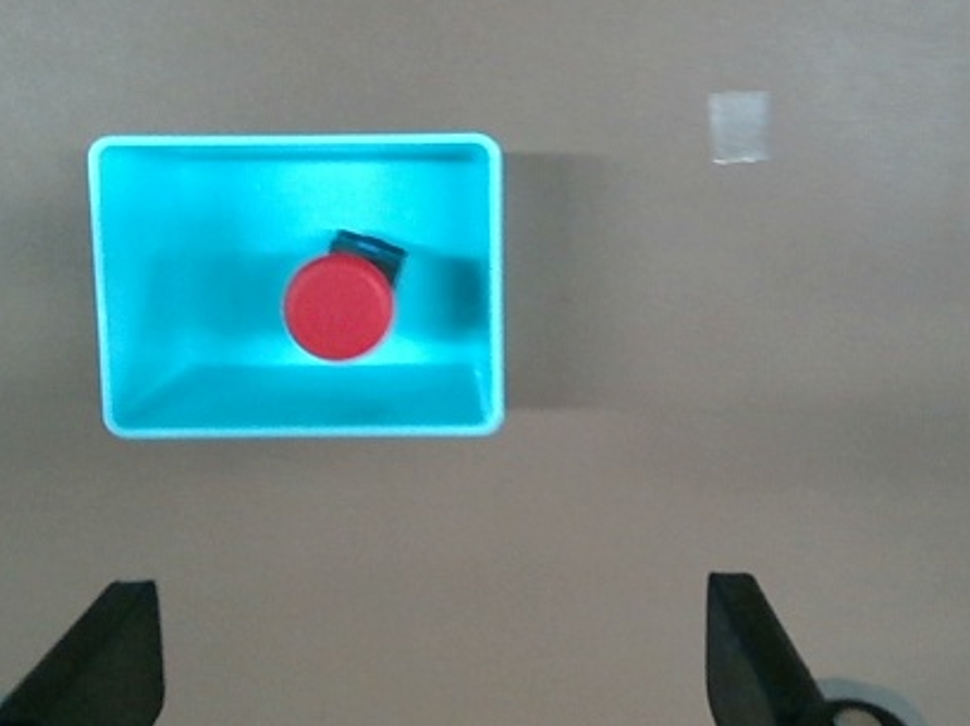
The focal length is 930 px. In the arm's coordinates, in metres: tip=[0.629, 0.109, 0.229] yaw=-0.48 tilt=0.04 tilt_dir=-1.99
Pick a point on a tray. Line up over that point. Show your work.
Tray: at (118, 285)
Spot straight below the gripper: (472, 325)
Offset right in the image ≈ -0.127 m
Offset up in the image ≈ 0.030 m
Image right, in the arm's axes = (cos(yaw), sin(yaw)) = (cos(-0.48), sin(-0.48)) = (0.887, -0.462)
Image up, in the arm's axes = (-sin(yaw), cos(yaw)) = (0.462, 0.887)
Move = offset right · image right + offset up · image up = -0.127 · (0.887, -0.462) + 0.030 · (0.462, 0.887) = (-0.099, 0.085) m
Goal = tip + move = (0.629, 0.109) + (-0.099, 0.085) = (0.530, 0.194) m
Distance to move = √((-0.099)² + 0.085²) = 0.130 m
Lined up already (within 0.02 m)? 0.130 ≥ 0.02, so no
